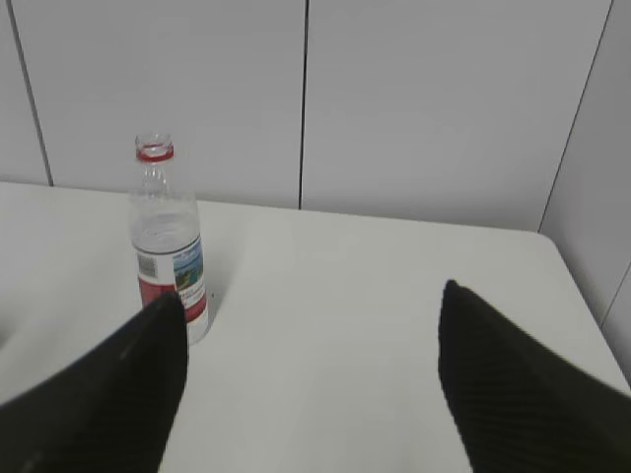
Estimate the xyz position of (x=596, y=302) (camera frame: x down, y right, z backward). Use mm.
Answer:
(102, 342, -599)

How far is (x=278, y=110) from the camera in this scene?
27.20 inches

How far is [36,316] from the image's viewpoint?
1.684 feet

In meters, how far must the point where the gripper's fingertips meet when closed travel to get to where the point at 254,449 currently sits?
0.318

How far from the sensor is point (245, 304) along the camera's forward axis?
54.8 centimetres

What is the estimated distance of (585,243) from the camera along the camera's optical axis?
63.0 cm

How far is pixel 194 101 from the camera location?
693mm

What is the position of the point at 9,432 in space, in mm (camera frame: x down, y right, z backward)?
(29, -41, -65)

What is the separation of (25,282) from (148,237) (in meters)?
0.239

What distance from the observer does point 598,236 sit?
0.601 metres

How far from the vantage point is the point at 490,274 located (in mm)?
619

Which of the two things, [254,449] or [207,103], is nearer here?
[254,449]

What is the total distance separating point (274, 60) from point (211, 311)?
343mm

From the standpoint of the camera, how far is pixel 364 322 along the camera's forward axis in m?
0.531

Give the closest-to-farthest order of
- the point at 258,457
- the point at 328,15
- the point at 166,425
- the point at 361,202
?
the point at 166,425
the point at 258,457
the point at 328,15
the point at 361,202

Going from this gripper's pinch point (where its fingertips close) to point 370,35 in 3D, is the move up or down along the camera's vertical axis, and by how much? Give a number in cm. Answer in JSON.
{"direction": "up", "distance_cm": 26.3}

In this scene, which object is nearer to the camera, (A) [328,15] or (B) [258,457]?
(B) [258,457]

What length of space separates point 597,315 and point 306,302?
14.05 inches

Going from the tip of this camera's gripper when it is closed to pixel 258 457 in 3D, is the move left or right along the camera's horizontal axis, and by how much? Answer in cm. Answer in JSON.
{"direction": "left", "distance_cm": 4.5}

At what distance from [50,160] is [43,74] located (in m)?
0.136

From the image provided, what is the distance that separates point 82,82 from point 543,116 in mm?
646

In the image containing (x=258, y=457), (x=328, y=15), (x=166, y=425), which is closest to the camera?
(x=166, y=425)

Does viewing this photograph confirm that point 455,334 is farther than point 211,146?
No

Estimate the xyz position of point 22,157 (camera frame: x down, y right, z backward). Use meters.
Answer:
(-0.095, -0.457, -0.754)

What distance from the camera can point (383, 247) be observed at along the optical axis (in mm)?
661

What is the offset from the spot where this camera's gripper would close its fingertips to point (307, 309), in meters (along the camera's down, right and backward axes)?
(0.077, -0.011, -0.424)

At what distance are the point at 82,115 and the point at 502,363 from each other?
755 mm
